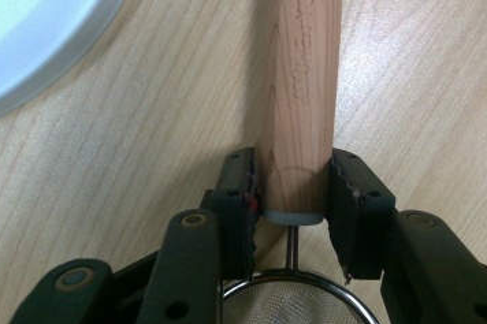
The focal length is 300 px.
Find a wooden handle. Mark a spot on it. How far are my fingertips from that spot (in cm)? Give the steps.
Where the fingertips would meet: pixel (288, 183), depth ≈ 11.4 cm
Wooden handle: pixel (296, 142), depth ≈ 8.2 cm
Ahead = object depth - fingertip depth = 8.2 - 11.4 = -3.2 cm
Right of the fingertips ≈ 0.0 cm
Down from the fingertips ≈ -1.3 cm
Total distance = sqrt(ahead^2 + right^2 + down^2) = sqrt((-3.2)^2 + 0.0^2 + (-1.3)^2) = 3.5 cm
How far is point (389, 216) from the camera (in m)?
0.070
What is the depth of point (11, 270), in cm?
10.7
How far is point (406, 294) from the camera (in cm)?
6.3
